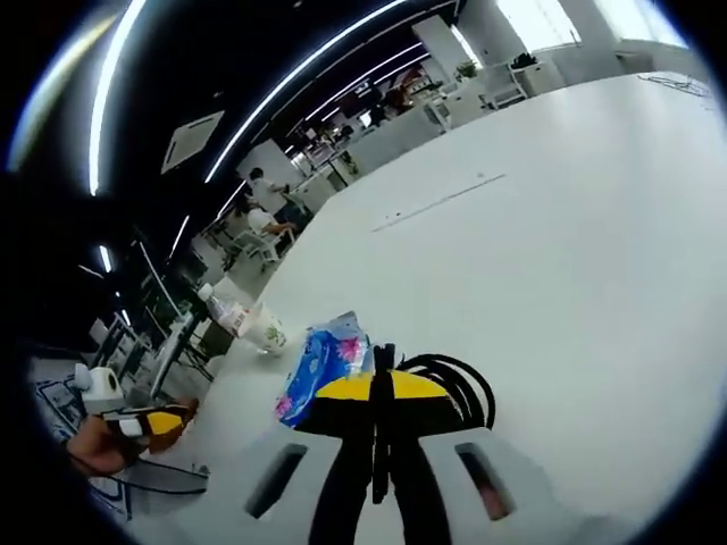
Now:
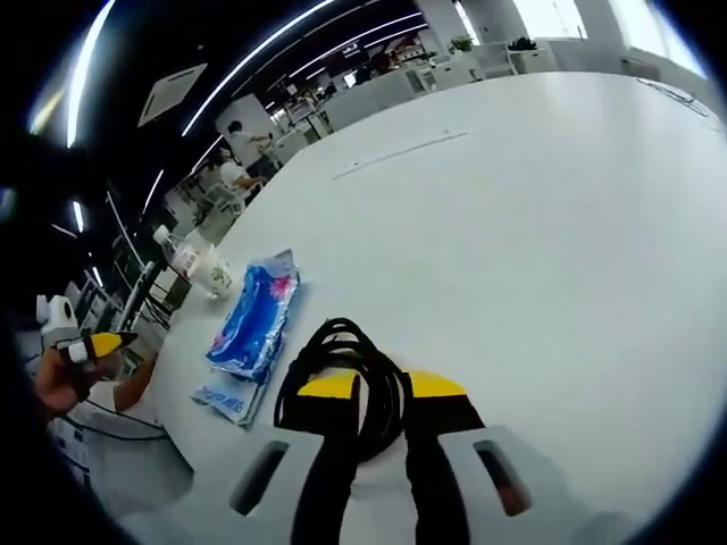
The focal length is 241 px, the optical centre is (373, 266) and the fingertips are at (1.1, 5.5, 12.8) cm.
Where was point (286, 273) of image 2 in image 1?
[353, 335]
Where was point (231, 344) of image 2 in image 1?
[304, 408]
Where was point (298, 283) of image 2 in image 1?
[368, 345]
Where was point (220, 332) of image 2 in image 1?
[284, 391]
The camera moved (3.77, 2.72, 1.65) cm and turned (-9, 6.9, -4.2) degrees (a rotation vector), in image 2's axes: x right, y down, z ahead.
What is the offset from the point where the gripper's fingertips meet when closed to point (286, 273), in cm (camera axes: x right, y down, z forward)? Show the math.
In image 1: (353, 335)
Lens distortion: too large to triangulate
Depth by eye ≈ 26.8 cm
Right of the camera ≈ -10.1 cm
Down from the camera ≈ 0.8 cm
From the fingertips = (right, down, depth) - fingertips = (-10.1, 0.8, 26.8) - (1.1, 5.5, 12.8) = (-11.2, -4.7, 14.0) cm
Between the fingers? no
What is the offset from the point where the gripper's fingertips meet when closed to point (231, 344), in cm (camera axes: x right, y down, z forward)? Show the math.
In image 1: (304, 408)
Lens distortion: too large to triangulate
Depth by eye ≈ 20.6 cm
Right of the camera ≈ -14.6 cm
Down from the camera ≈ 8.0 cm
From the fingertips = (right, down, depth) - fingertips = (-14.6, 8.0, 20.6) - (1.1, 5.5, 12.8) = (-15.7, 2.5, 7.8) cm
Between the fingers? no
